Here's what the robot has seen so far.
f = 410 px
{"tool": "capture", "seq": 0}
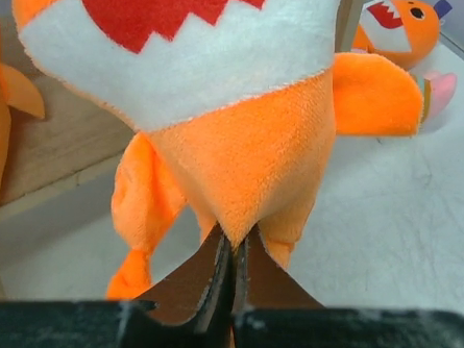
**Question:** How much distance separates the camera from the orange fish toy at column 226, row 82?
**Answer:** ~12.2 cm

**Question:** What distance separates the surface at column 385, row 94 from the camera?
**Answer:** ~15.2 cm

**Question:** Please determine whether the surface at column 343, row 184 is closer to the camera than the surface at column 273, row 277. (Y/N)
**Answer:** N

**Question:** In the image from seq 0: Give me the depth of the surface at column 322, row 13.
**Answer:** ~12.7 cm

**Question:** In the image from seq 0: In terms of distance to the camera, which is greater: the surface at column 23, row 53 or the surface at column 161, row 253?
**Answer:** the surface at column 161, row 253

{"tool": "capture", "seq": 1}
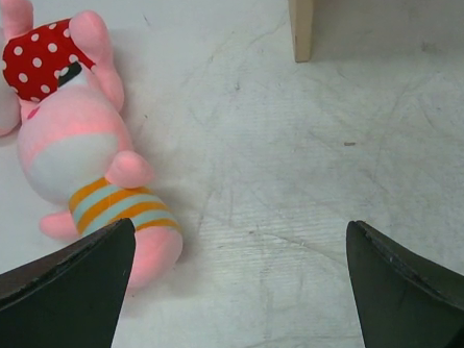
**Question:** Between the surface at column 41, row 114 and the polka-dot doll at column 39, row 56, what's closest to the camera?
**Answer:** the surface at column 41, row 114

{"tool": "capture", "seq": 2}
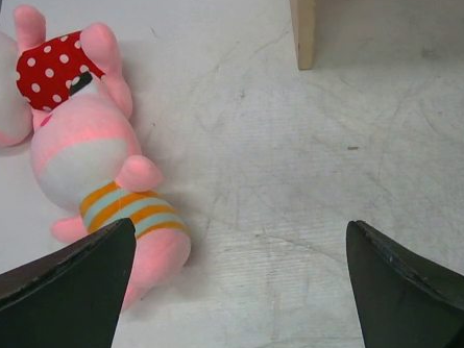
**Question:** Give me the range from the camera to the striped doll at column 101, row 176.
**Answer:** ~32.7 cm

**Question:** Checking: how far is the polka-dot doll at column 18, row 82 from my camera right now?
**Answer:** ~39.5 cm

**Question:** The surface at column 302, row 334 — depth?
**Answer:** ~34.1 cm

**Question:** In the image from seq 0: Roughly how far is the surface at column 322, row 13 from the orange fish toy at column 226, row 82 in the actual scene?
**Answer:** ~3.8 cm

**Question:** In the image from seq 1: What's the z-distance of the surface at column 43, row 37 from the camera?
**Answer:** ~38.1 cm

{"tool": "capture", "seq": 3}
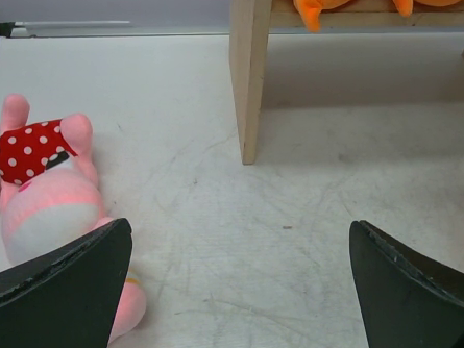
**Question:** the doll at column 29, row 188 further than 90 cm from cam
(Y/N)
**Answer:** N

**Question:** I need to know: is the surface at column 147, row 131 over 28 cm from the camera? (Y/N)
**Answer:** Y

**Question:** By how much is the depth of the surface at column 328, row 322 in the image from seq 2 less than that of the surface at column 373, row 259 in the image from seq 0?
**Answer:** 13.2 cm

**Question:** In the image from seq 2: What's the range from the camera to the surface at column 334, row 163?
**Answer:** ~38.4 cm

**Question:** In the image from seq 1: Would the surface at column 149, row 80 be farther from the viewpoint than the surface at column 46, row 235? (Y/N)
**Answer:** Y

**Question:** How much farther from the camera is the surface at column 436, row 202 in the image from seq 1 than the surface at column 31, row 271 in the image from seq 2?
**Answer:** 25.5 cm

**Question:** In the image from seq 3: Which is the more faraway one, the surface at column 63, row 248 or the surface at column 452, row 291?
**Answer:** the surface at column 63, row 248

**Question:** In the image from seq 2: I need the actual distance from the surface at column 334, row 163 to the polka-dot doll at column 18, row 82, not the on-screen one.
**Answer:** ~30.7 cm

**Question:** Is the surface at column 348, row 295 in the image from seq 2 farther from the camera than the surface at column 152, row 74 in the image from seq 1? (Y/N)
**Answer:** N

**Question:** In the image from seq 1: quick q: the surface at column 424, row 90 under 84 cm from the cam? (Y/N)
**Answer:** Y

